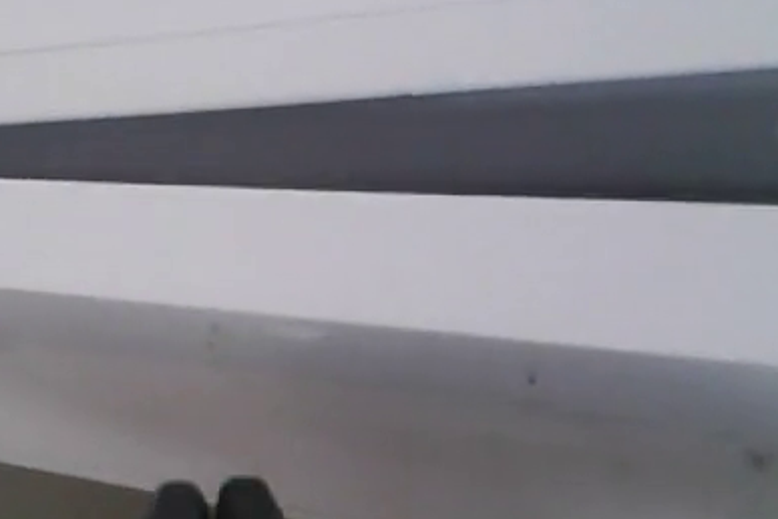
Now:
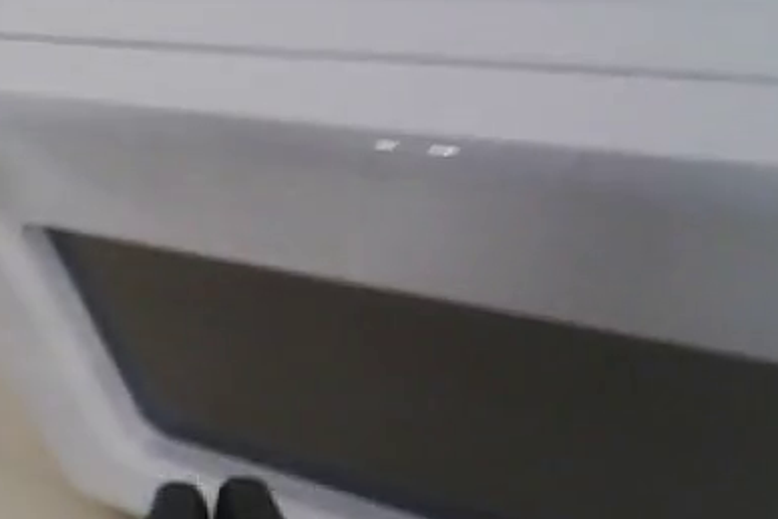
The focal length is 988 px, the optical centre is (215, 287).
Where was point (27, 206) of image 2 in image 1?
out of view
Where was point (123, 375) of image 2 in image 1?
out of view
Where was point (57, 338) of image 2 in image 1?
out of view
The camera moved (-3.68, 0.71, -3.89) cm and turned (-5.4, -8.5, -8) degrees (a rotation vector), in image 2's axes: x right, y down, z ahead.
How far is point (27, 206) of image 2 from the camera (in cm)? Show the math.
Match in image 1: out of view, so can't triangulate
Depth by eye ≈ 29.3 cm
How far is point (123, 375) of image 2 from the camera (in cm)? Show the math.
Match in image 1: out of view, so can't triangulate
Depth by eye ≈ 37.6 cm
